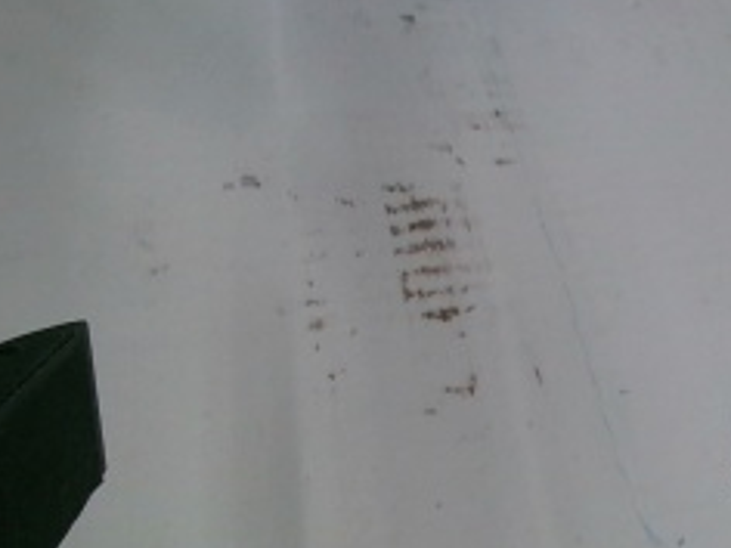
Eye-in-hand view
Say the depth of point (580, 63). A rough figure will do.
Depth: 39 cm.

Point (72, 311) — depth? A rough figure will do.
Point (72, 311) sits about 26 cm away.

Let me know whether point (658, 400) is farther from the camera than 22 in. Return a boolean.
false

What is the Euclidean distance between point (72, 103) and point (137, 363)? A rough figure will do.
~13 cm

